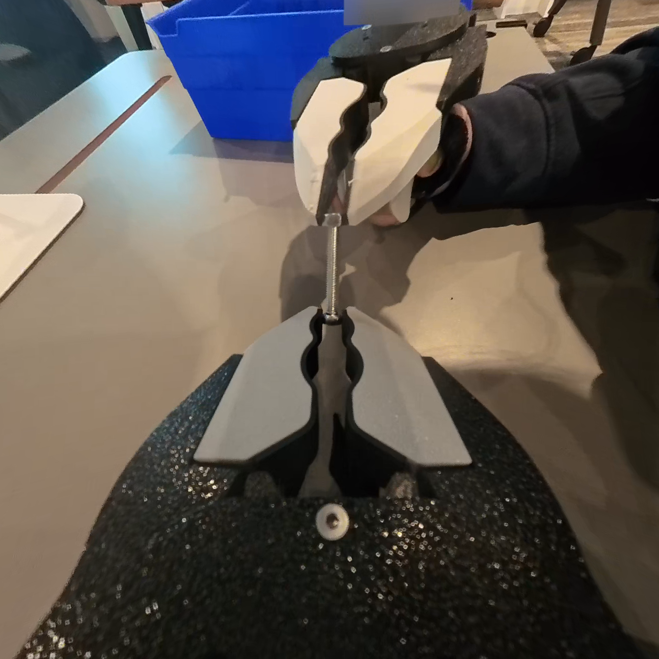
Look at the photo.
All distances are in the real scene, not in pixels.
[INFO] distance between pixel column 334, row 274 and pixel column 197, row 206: 23.1 centimeters.
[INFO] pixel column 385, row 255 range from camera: 21.9 centimeters.
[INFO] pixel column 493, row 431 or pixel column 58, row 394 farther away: Pixel column 58, row 394.
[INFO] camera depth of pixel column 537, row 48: 40.2 centimeters.
